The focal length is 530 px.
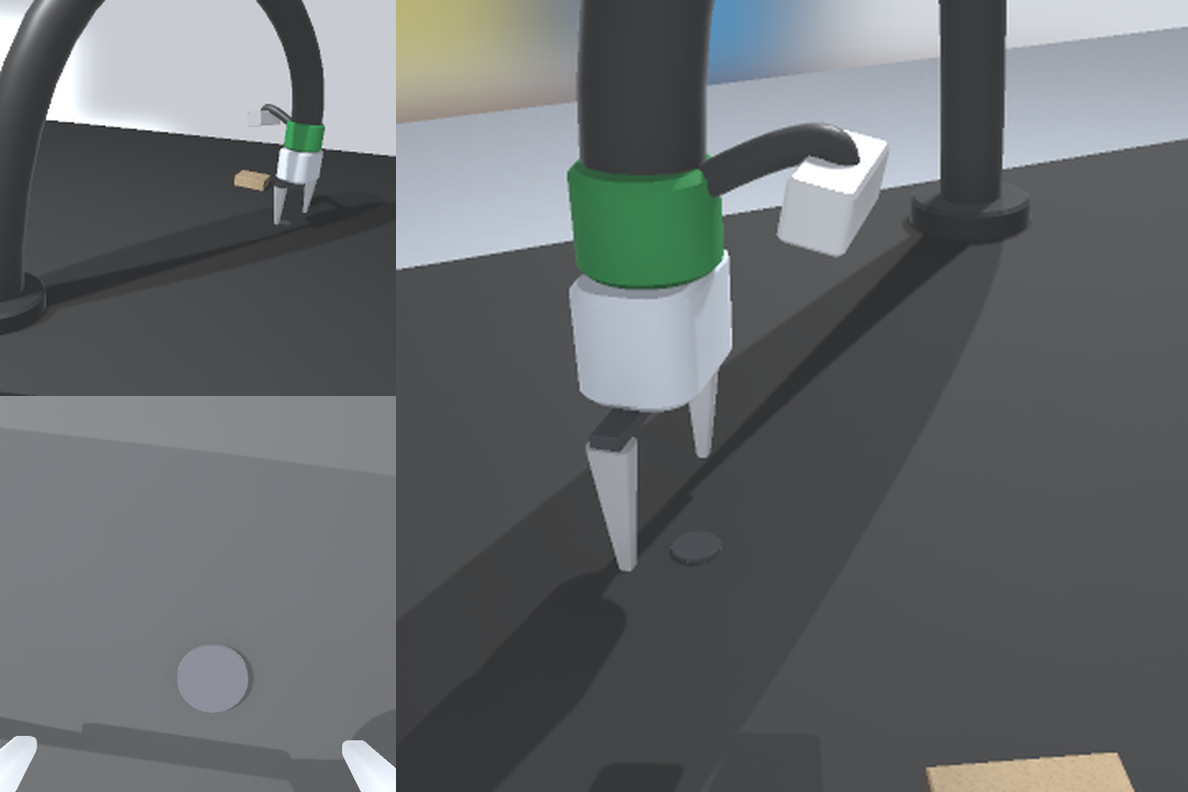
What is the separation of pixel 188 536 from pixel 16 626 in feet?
0.188

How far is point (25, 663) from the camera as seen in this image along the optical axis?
6.15 inches

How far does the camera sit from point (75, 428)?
0.141m

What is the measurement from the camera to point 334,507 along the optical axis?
14.7cm

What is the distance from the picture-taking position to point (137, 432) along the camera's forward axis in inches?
5.57

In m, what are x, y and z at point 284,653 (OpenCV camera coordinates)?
(0.025, 0.017, 0.156)

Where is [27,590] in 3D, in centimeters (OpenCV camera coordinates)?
(-5.0, -0.1, 15.1)

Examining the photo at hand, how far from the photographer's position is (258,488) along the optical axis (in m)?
0.145

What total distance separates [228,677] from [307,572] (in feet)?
0.124

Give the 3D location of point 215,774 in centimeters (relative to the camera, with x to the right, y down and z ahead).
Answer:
(0.5, 5.6, 16.5)

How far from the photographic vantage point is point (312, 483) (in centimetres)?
14.5

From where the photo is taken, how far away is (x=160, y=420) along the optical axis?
0.462ft

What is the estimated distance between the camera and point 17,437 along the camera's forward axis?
0.142m

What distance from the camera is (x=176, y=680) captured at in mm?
158

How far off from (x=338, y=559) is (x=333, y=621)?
0.060 feet
